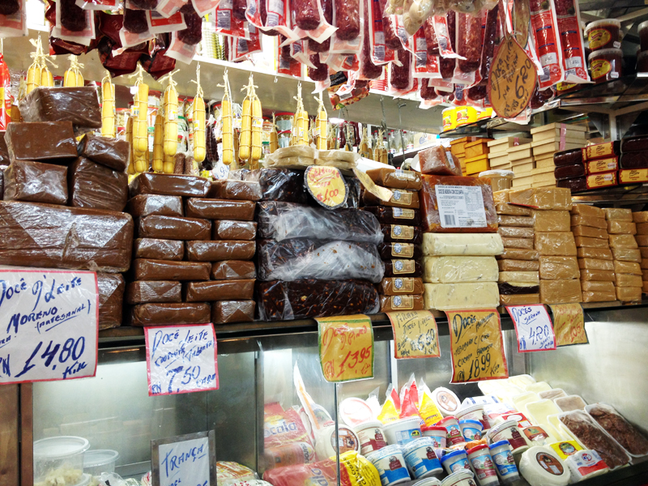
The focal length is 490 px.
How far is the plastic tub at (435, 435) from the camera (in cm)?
217.0
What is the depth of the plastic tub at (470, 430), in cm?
226.0
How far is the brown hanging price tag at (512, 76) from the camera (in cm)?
197.9
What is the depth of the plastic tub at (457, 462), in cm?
197.5
